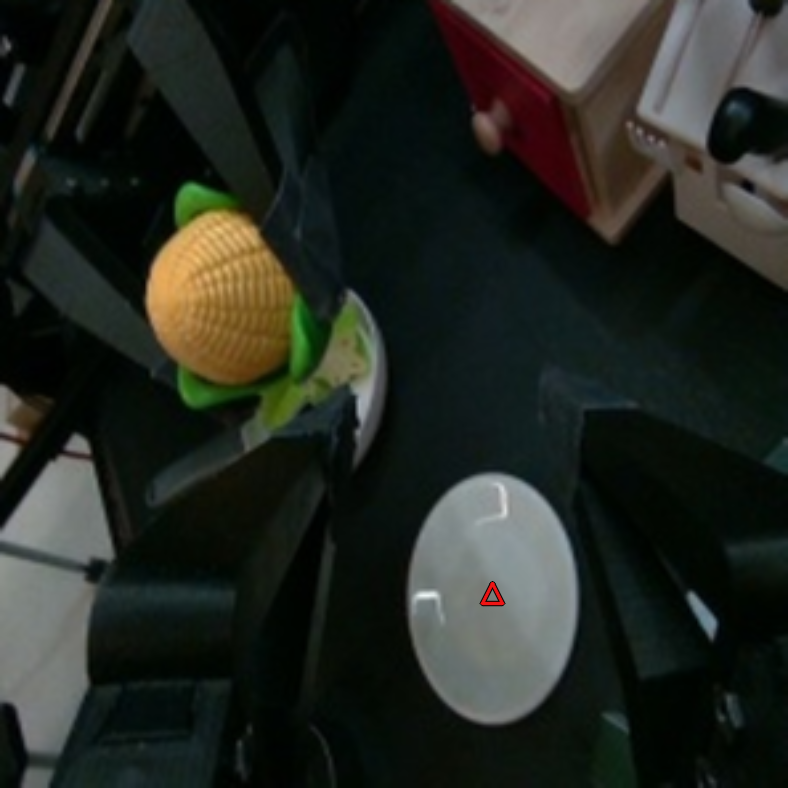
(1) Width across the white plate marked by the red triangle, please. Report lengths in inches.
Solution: 3.9
